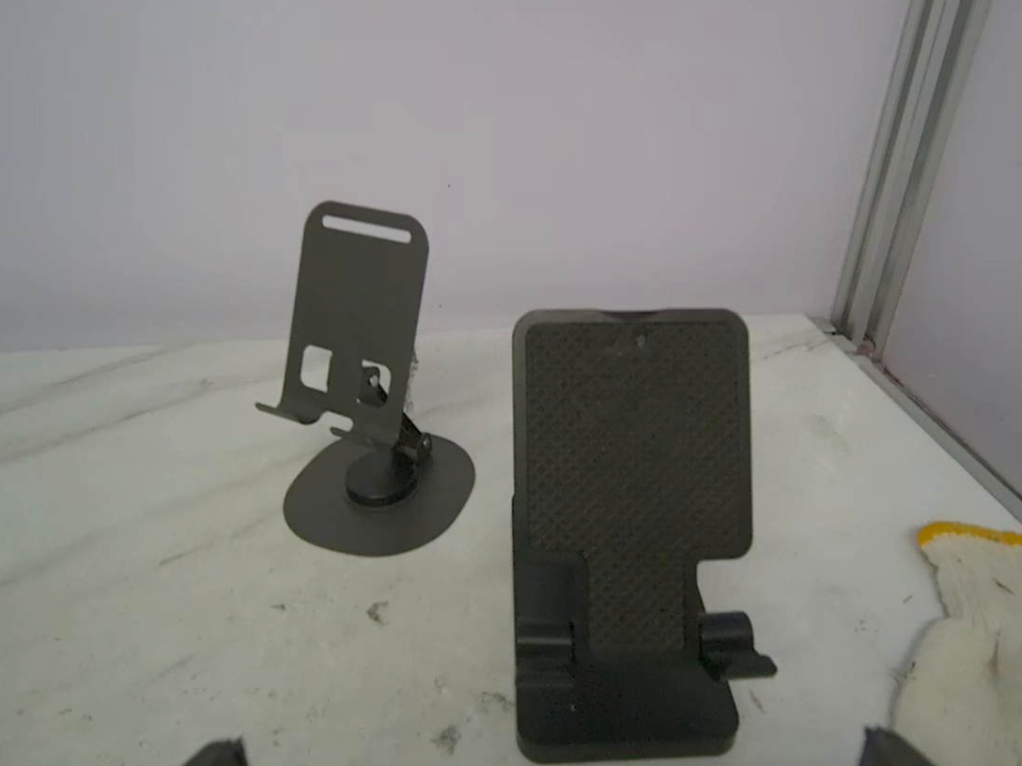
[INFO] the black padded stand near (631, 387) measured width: 0.068 m
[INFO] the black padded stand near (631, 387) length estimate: 0.126 m
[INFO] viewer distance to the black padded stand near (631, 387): 0.182 m
